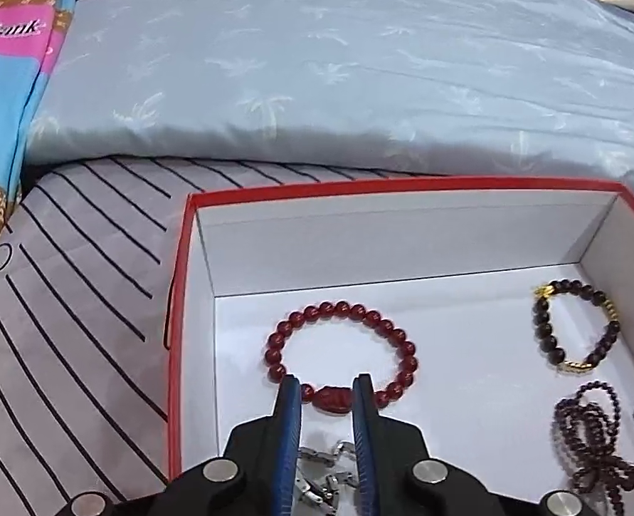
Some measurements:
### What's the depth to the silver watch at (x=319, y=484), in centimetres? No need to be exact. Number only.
15

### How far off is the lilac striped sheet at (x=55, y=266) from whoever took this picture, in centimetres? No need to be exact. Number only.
22

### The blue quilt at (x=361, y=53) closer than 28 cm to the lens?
No.

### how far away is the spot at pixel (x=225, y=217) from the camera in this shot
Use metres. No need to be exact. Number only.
0.18

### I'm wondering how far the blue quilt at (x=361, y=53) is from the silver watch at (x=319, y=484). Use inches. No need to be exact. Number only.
14

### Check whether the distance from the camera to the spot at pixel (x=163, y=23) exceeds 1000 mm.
No.

